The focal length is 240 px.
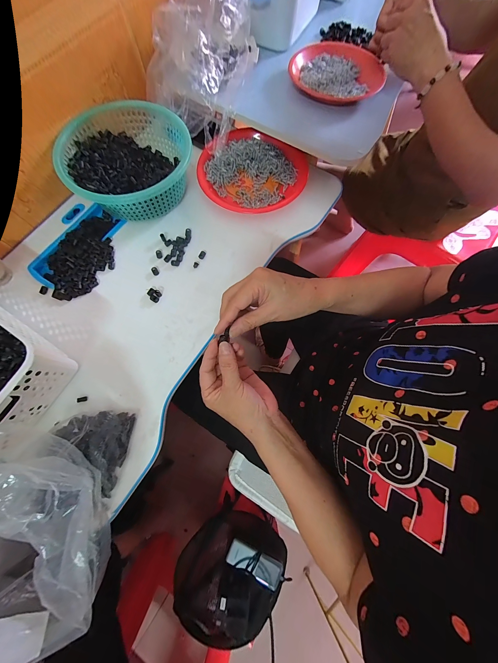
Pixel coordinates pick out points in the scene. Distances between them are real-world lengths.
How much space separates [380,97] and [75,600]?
949 millimetres

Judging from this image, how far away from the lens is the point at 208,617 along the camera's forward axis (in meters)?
0.543

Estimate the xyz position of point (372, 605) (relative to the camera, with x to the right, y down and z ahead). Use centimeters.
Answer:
(12.2, 27.1, 23.3)

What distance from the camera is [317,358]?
1.416 feet

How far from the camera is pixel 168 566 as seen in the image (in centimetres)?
81.0

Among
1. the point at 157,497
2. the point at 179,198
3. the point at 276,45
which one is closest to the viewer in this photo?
the point at 179,198

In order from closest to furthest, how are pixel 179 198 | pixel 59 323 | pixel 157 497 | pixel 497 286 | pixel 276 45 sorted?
pixel 497 286, pixel 59 323, pixel 179 198, pixel 276 45, pixel 157 497

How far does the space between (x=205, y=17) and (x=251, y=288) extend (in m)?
0.583

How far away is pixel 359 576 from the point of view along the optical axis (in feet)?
0.834

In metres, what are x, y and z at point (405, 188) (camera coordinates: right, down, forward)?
(0.394, -0.361, 0.595)

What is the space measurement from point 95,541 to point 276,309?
0.345 m

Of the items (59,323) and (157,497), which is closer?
(59,323)

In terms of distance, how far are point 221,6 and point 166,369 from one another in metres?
0.672

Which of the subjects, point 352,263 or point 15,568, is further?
point 352,263

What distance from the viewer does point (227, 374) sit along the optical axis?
0.273 metres

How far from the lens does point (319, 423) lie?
34.2 centimetres

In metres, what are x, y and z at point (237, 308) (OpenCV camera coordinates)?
(-0.013, -0.026, 0.269)

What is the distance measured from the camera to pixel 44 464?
0.270 m

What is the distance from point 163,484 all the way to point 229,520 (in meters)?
0.375

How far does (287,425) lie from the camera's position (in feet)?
0.981

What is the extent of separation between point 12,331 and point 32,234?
0.313 meters

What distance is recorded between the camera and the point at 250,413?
26.9 cm

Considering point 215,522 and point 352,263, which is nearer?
point 215,522
